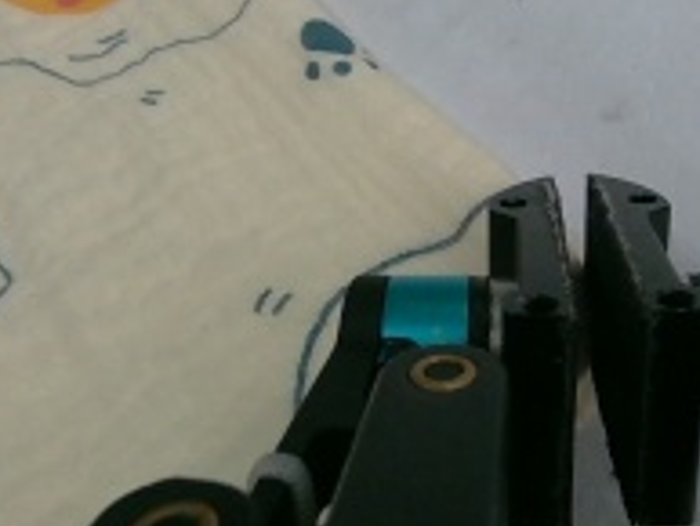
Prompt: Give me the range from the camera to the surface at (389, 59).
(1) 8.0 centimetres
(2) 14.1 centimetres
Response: (2) 14.1 centimetres

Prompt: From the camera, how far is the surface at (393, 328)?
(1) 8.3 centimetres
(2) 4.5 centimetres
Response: (1) 8.3 centimetres

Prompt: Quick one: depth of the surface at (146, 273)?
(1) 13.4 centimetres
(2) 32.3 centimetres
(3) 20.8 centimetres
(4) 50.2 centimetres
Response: (1) 13.4 centimetres

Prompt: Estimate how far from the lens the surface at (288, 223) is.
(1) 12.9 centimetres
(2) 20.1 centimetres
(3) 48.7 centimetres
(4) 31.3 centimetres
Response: (1) 12.9 centimetres

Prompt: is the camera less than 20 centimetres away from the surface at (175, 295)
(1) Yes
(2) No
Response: (1) Yes

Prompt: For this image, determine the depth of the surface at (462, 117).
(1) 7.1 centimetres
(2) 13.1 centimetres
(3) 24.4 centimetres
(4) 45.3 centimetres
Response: (2) 13.1 centimetres

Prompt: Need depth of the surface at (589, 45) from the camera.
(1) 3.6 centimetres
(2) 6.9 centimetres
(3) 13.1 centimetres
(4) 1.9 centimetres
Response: (3) 13.1 centimetres

